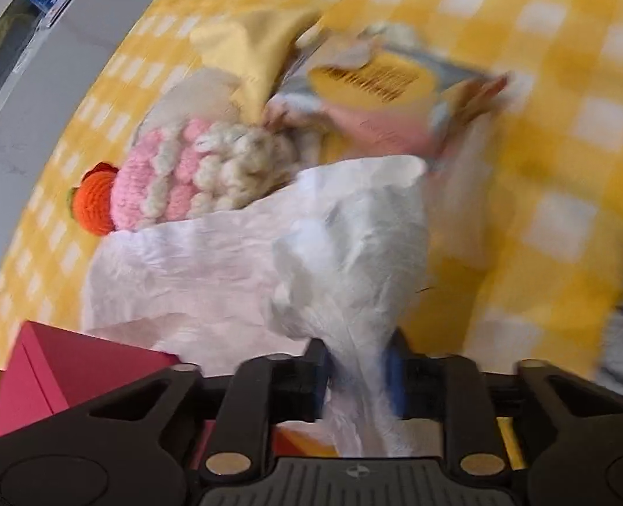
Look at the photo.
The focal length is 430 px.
I'm trying to figure out how much farther back the surface at (194, 102) is than the surface at (447, 480). Any idea?
With the surface at (447, 480) set to zero depth, the surface at (194, 102) sits at 20.4 centimeters.
I'd like to know the distance between the surface at (378, 122) and the surface at (361, 39).
The straight-line distance between the surface at (378, 122) and the surface at (361, 39) is 6.4 centimeters.
Distance of the surface at (446, 107) from camera < 8 centimeters?
no
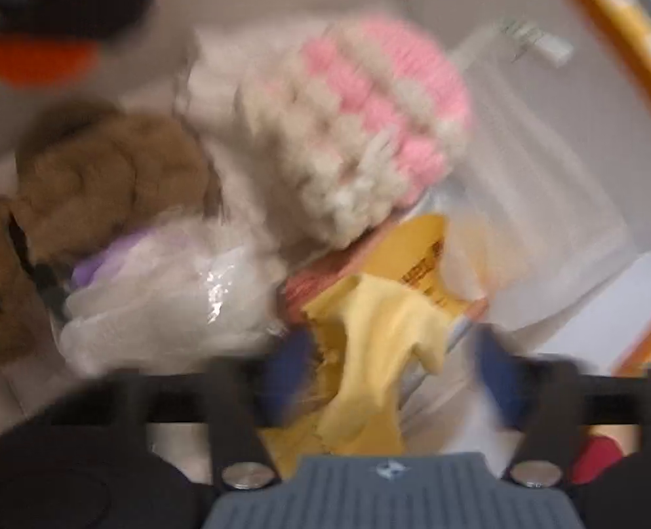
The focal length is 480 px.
I'd like to know the distance between the surface at (340, 77) and the surface at (107, 81).
The straight-line distance between the surface at (340, 77) and the surface at (107, 81) is 11.2 centimeters.
Distance of the surface at (274, 185) from camera < 10 centimeters?
no
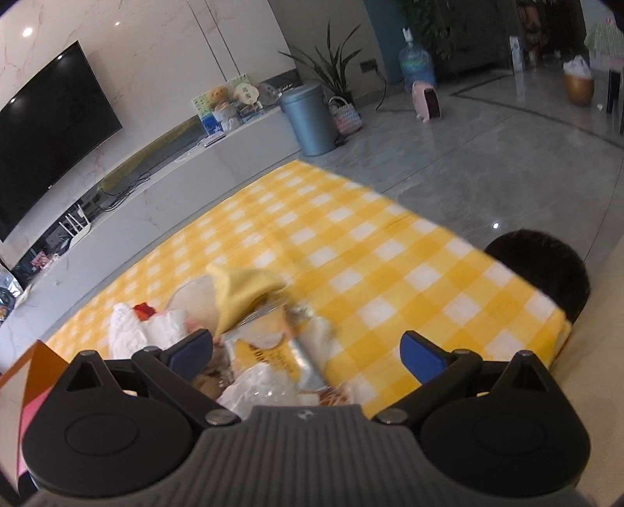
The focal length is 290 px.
I'd like to know the distance between the surface at (274, 114) and the surface at (539, 227).
The straight-line distance between the surface at (274, 114) and the surface at (539, 227) is 141.6 centimeters.
Distance of the surface at (261, 214) from camera < 90 centimeters?
yes
